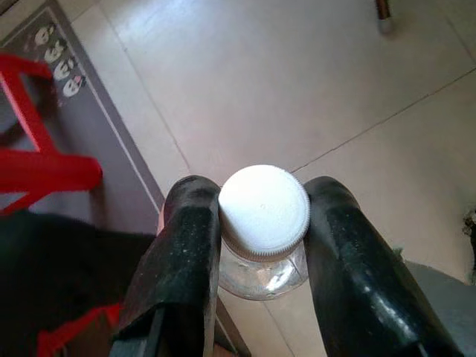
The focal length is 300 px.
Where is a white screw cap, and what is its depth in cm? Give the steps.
Pixel: (265, 210)
Edge pixels: (264, 165), (264, 260)
Size in pixels = 260 - 165 = 95 px
Physical size ≈ 2.8 cm
Depth = focal length · physical size / size in pixels = 300 · 2.8 / 95 = 8.8 cm
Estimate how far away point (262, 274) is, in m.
0.10
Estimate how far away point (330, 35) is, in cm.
62.3
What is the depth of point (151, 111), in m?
0.71
